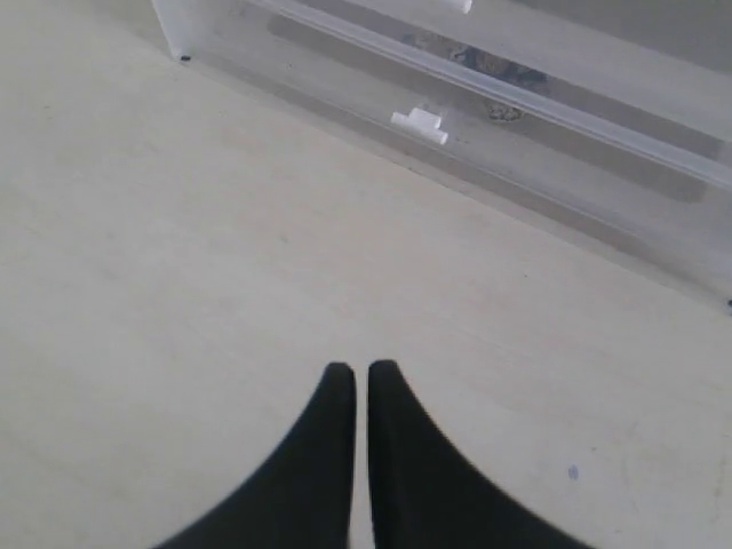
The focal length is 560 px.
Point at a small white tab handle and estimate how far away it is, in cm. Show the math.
Pixel: (420, 122)
Edges: (394, 112), (446, 133)
Size in pixels = sqrt((446 - 394)^2 + (133 - 112)^2) = 56 px
Actual size ≈ 2.8 cm
Distance from the camera = focal length * actual size / size in pixels = 560 * 2.8 / 56 = 28.0 cm
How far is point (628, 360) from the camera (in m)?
0.25
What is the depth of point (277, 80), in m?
0.34
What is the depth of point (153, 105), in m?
0.34
